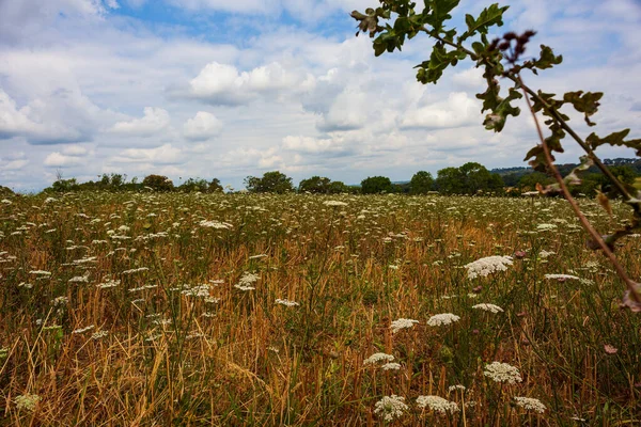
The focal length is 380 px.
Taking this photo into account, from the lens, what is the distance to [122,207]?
34.8ft

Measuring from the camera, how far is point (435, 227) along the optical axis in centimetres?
870

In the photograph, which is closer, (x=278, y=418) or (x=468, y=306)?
(x=278, y=418)

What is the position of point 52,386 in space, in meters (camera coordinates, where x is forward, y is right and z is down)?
(2.69, -1.90, 1.23)

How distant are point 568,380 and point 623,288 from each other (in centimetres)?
158

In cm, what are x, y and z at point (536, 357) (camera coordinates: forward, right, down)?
(312, 178, 118)

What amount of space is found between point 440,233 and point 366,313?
4.42m

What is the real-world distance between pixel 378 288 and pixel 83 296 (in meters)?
3.60

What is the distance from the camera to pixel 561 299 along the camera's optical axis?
4086mm

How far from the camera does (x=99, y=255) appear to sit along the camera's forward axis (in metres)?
5.65

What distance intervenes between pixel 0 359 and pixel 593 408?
4296 mm

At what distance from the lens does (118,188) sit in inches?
890

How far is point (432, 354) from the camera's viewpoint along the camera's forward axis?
341 cm

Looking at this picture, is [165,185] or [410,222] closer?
[410,222]

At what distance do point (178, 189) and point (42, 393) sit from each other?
2426 centimetres

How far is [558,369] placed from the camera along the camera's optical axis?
119 inches

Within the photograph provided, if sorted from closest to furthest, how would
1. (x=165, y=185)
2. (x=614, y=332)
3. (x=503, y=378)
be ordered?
(x=503, y=378) < (x=614, y=332) < (x=165, y=185)

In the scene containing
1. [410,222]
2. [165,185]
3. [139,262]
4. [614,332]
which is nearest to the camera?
[614,332]

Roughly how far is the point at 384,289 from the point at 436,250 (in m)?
2.39

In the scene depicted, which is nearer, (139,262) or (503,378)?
(503,378)

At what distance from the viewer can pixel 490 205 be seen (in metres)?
15.2

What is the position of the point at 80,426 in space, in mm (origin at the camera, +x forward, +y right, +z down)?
(2449, -1550, 1377)

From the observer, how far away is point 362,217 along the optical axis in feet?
25.8
